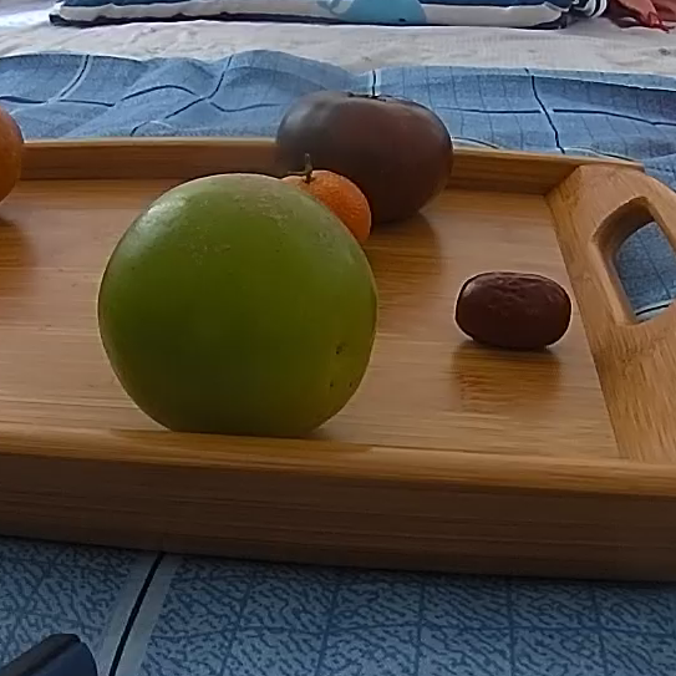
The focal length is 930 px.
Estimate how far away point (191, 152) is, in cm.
38.5
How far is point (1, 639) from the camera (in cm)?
15.9
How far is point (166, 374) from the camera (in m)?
0.186
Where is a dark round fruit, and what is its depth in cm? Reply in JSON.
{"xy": [389, 146], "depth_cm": 31.6}
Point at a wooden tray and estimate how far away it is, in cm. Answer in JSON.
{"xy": [562, 466], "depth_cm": 17.1}
